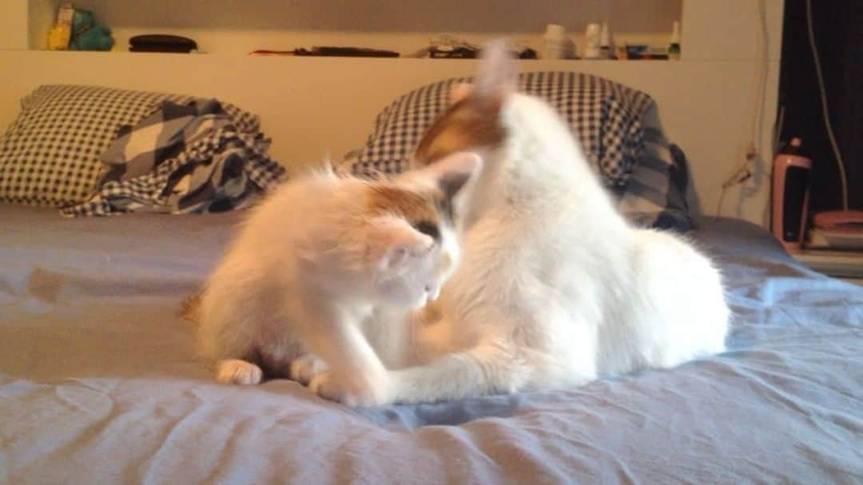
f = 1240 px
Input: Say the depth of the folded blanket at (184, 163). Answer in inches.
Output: Its depth is about 92.5 inches.
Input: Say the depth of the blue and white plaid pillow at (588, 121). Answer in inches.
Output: Its depth is about 88.6 inches.
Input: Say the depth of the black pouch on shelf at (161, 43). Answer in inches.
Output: Its depth is about 108.4 inches.
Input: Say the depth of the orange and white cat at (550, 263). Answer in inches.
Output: Its depth is about 58.1 inches.
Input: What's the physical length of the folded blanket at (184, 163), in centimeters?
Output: Approximately 41.4 centimeters.
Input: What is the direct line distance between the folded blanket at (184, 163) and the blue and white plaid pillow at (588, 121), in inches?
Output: It's about 29.9 inches.
